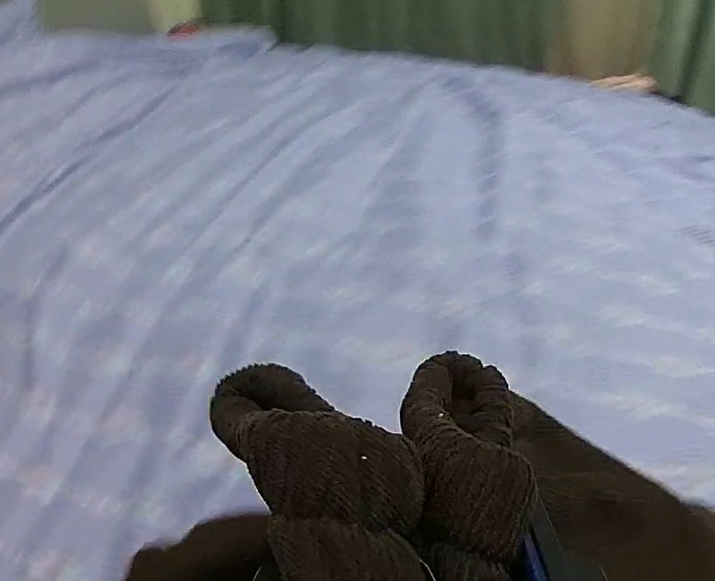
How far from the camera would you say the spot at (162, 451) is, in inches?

11.1 in, roughly.

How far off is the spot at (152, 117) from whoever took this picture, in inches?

28.5 in, roughly.

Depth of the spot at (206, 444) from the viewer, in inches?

The spot at (206, 444) sits about 11.2 in away.

